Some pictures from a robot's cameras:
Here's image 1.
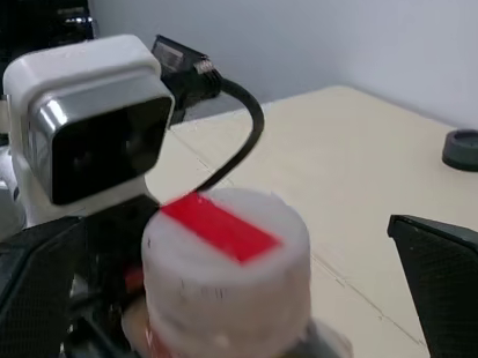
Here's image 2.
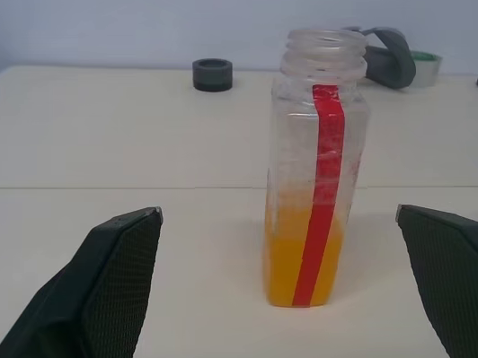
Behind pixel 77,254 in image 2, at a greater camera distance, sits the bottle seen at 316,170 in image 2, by nine centimetres.
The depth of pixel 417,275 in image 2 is nine centimetres.
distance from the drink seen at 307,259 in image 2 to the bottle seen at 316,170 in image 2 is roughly five centimetres
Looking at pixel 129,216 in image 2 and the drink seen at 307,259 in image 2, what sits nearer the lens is pixel 129,216 in image 2.
